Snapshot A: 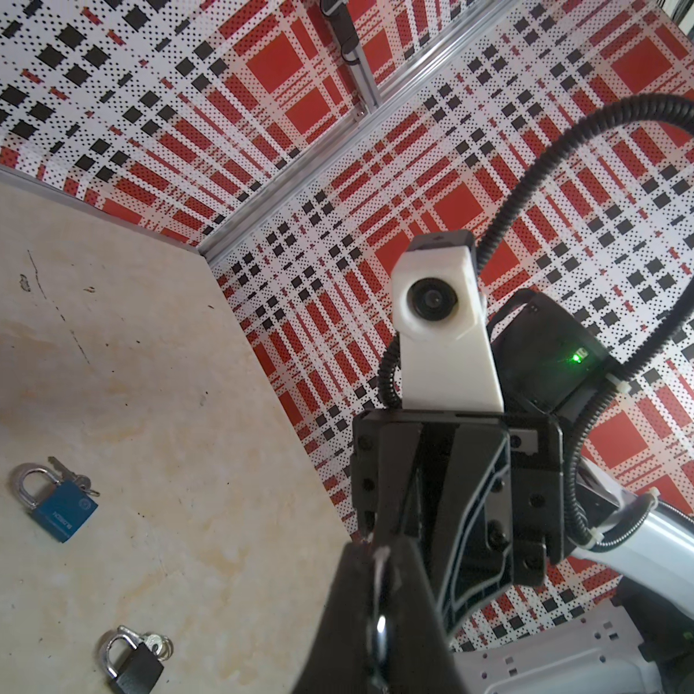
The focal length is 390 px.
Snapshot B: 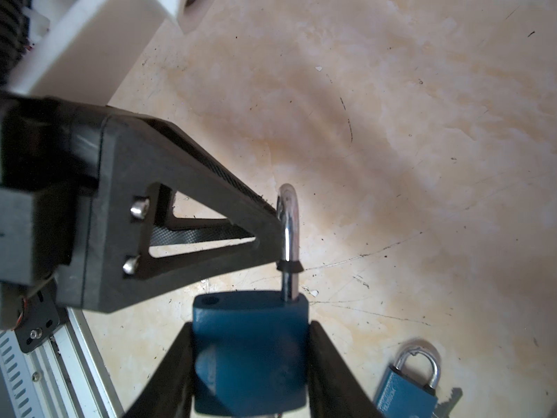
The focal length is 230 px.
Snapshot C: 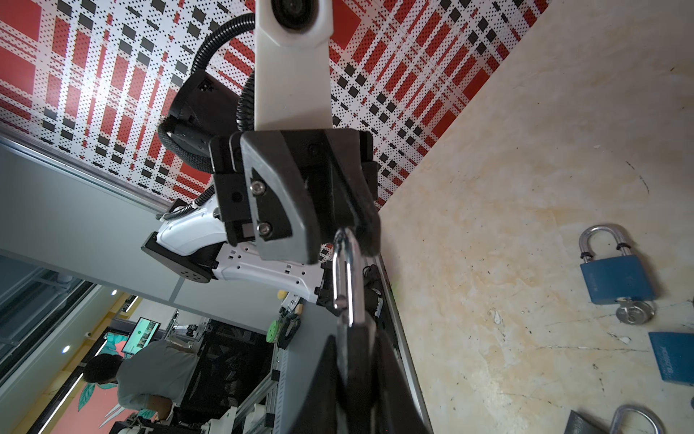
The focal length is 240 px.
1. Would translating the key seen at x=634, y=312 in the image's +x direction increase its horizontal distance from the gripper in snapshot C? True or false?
True.
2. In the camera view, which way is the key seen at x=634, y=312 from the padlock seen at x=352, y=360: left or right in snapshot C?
right
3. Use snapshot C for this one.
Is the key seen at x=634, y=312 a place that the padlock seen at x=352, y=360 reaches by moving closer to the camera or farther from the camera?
farther
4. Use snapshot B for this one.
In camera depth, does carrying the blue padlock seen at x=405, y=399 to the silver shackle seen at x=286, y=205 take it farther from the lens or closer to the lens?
closer
